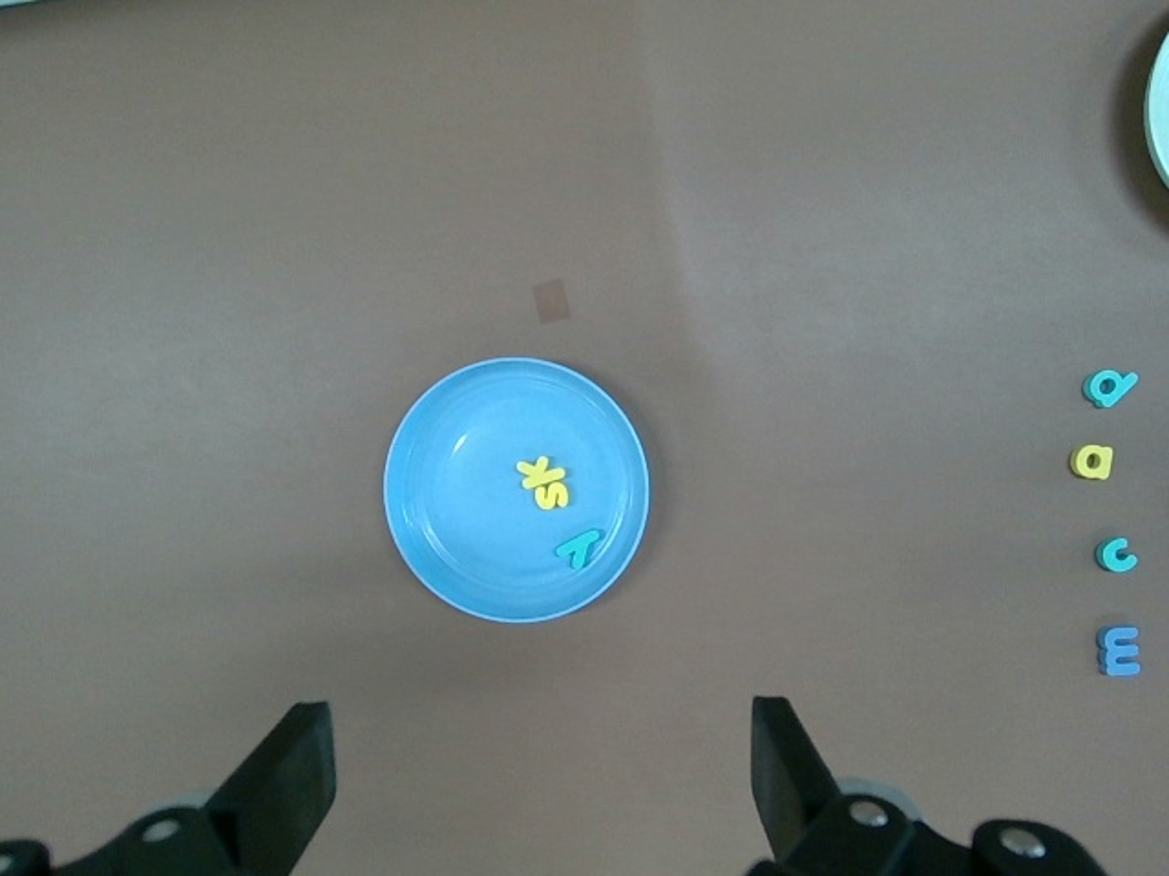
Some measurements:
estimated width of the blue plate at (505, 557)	0.198 m
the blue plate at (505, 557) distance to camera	0.547 m
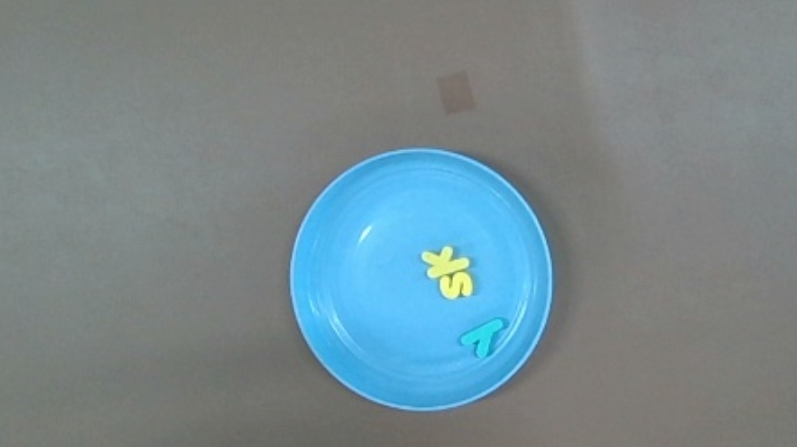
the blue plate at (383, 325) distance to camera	0.548 m
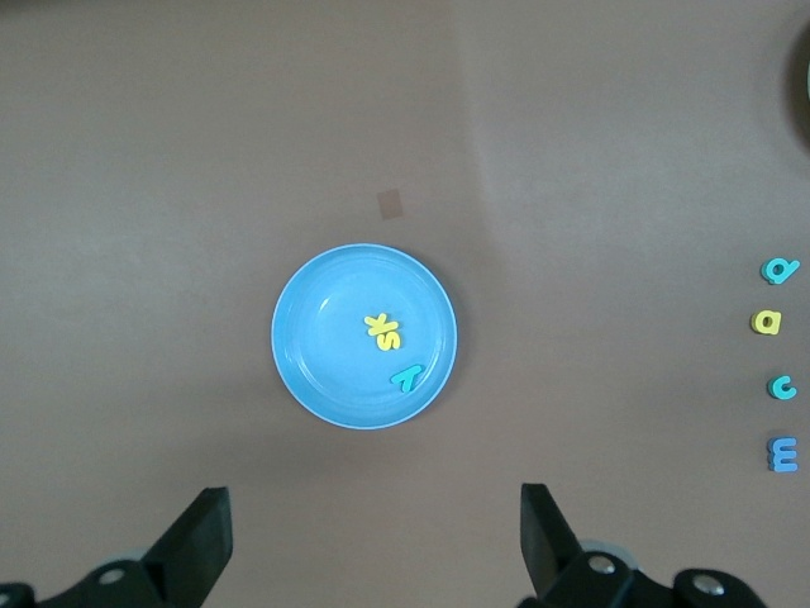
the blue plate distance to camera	0.543 m
